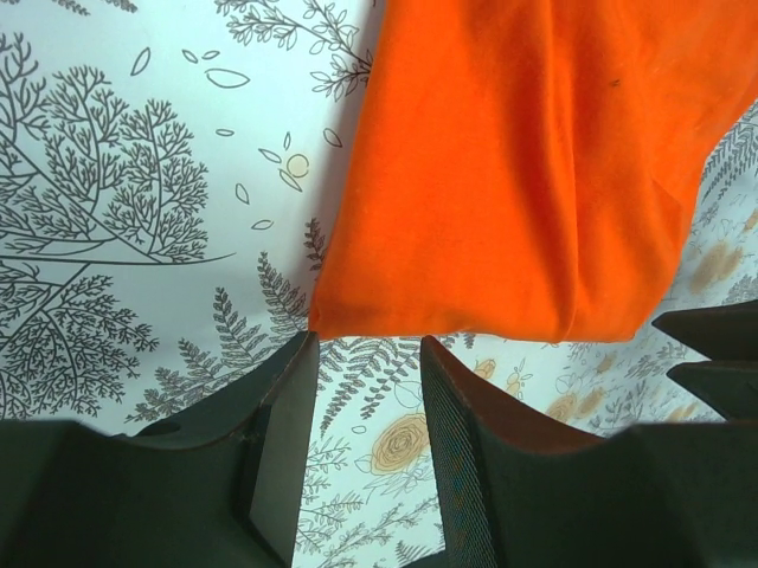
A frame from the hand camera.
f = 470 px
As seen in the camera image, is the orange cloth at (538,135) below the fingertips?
No.
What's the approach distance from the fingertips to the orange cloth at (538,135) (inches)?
2.2 inches ahead.
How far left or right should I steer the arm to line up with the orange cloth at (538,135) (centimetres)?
5.7 centimetres right, approximately.
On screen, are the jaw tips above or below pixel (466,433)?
In the picture, the jaw tips are above pixel (466,433).
